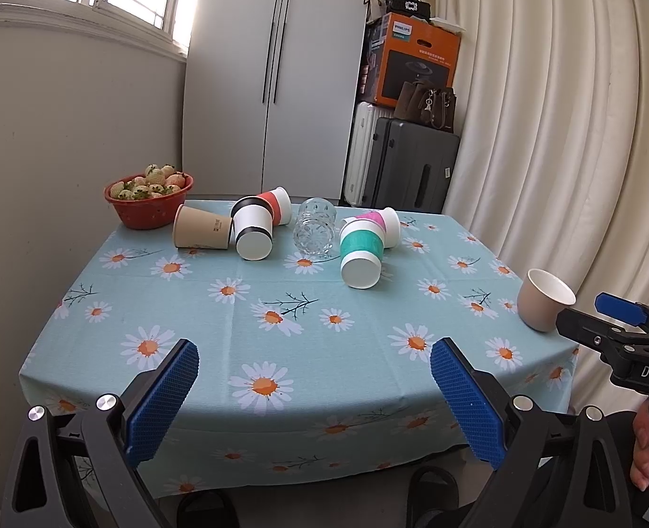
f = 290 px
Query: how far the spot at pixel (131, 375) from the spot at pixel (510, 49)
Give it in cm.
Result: 155 centimetres.
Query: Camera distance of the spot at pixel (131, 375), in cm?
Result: 23 centimetres.
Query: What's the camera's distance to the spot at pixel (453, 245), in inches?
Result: 23 inches.
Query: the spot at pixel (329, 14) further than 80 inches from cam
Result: No.
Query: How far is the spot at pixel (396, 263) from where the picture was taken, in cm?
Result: 49 centimetres.
